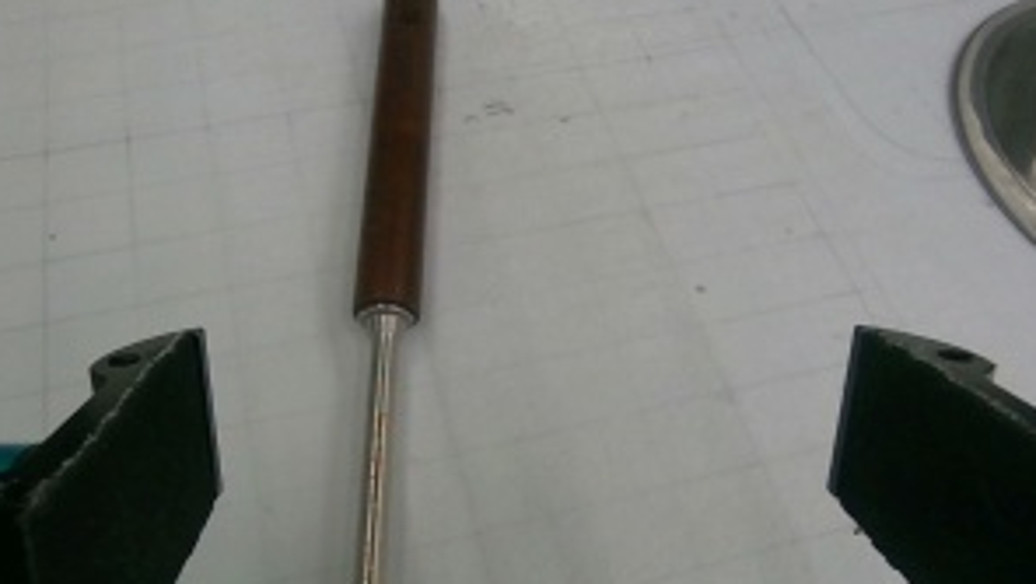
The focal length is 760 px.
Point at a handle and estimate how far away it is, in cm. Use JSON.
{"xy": [390, 250], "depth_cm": 19.3}
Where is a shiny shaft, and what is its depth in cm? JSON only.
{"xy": [386, 319], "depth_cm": 19.1}
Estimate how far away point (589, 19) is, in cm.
25.8
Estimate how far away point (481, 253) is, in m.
0.210
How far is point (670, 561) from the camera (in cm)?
17.1
